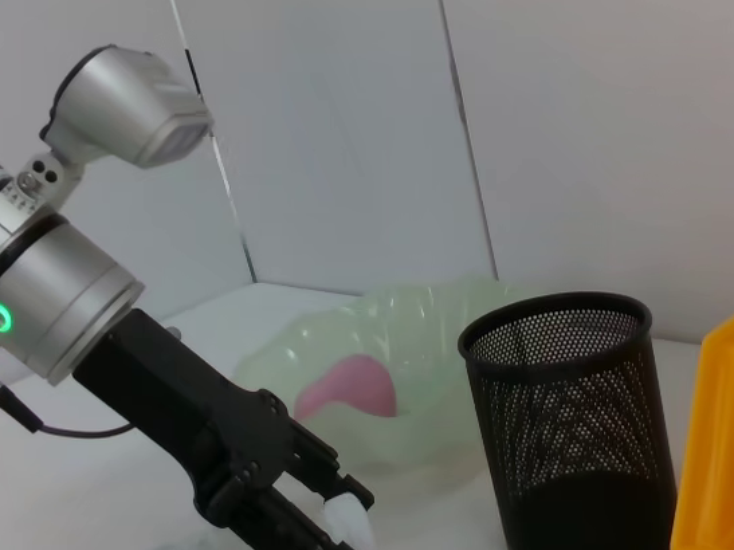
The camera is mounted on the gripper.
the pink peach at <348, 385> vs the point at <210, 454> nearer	point at <210, 454>
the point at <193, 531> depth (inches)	18.5
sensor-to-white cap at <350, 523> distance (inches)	13.6
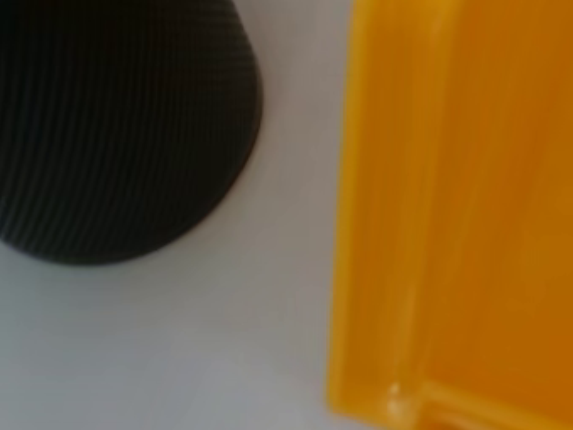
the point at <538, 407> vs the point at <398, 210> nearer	point at <398, 210>
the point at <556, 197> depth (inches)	8.6
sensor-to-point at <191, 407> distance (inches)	8.6
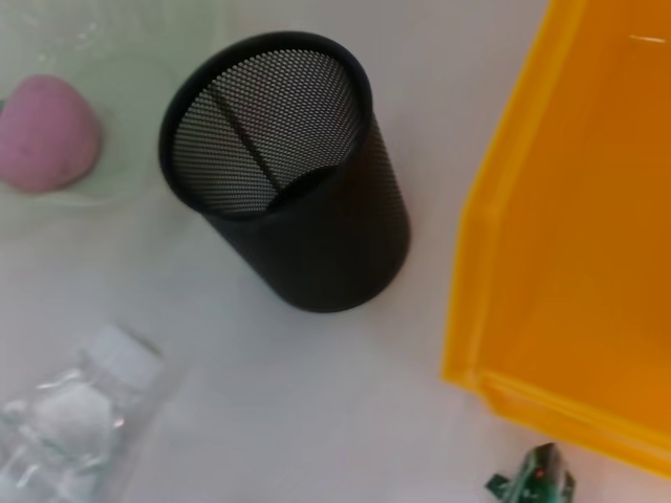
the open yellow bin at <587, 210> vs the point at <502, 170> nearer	point at <502, 170>
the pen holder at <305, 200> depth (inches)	8.5
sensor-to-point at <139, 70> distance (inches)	16.1
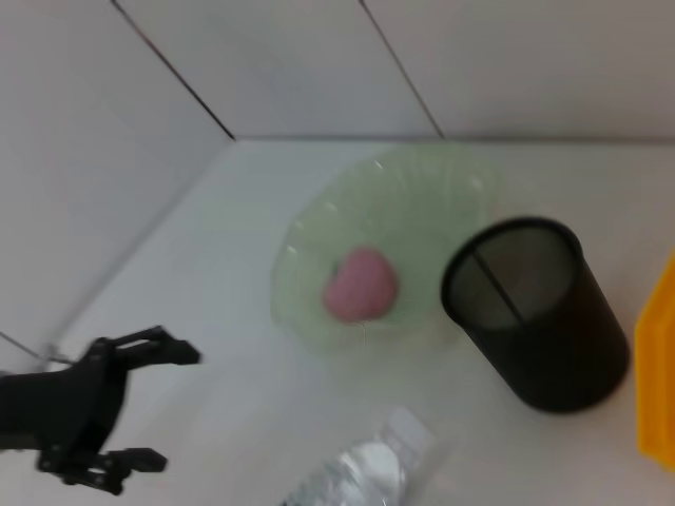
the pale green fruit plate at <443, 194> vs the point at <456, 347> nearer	point at <456, 347>
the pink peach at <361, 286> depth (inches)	20.5
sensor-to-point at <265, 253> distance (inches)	28.1
